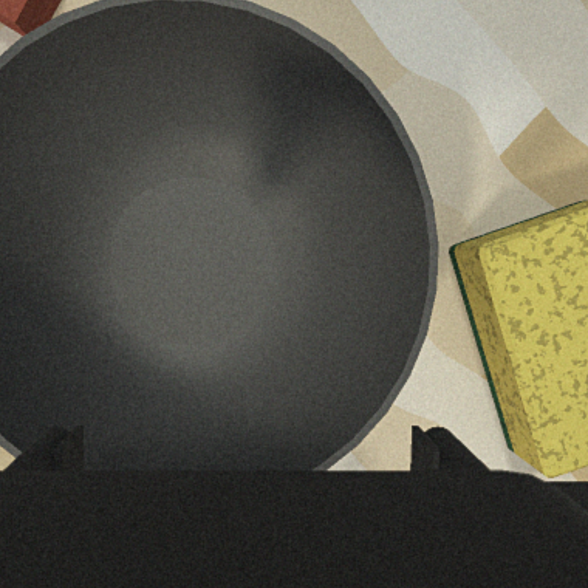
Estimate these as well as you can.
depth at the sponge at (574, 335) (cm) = 24.0
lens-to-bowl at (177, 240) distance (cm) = 25.6
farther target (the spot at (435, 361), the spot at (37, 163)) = spot at (435, 361)
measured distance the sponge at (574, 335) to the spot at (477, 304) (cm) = 3.8
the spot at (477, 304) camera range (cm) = 25.6
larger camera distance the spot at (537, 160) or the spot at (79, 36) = spot at (537, 160)
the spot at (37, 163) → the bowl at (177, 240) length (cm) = 6.1
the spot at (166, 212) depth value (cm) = 25.5
